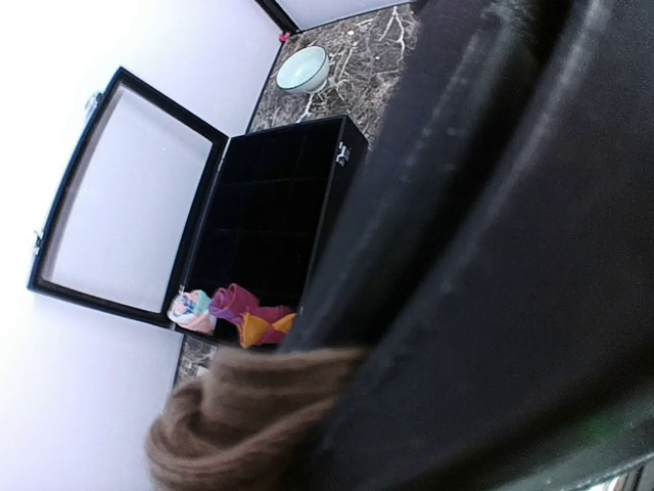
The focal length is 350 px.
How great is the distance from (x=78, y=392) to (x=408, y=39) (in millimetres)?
851

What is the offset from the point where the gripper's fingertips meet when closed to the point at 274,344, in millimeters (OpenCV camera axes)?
(-60, 72, 348)

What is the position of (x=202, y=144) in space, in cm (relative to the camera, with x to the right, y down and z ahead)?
(-21.2, -18.7, 60.1)

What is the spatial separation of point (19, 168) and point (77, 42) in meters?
0.220

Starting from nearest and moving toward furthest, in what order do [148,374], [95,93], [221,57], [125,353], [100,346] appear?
[95,93], [100,346], [125,353], [148,374], [221,57]

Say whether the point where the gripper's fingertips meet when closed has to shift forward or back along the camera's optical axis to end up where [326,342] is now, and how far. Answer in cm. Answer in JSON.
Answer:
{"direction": "back", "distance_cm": 5.6}

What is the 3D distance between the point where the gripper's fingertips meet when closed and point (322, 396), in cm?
6.9

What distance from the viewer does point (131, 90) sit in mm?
467

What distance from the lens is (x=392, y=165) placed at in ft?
0.114

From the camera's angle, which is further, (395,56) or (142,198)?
(395,56)

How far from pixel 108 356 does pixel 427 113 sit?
628mm

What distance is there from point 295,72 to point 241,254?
14.39 inches

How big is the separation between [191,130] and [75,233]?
274 mm

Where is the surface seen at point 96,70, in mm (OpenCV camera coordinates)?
(-359, -285, 438)

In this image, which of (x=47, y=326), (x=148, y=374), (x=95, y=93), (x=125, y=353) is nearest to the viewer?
(x=47, y=326)

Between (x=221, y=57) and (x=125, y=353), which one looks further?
(x=221, y=57)

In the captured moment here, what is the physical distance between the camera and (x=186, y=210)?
58.5cm

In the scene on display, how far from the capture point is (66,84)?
0.401 m

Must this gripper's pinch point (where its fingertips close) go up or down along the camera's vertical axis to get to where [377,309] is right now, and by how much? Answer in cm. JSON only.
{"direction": "up", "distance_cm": 4.8}

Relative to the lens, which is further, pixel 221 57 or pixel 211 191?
pixel 221 57

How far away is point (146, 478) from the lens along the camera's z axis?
551mm

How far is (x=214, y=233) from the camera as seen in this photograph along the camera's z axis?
22.43 inches

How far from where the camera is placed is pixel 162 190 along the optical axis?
0.546 meters

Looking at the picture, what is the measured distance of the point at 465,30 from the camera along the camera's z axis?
31 millimetres

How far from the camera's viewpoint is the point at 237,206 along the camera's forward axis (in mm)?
567

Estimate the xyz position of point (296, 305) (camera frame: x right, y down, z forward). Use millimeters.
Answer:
(-29, 77, 460)
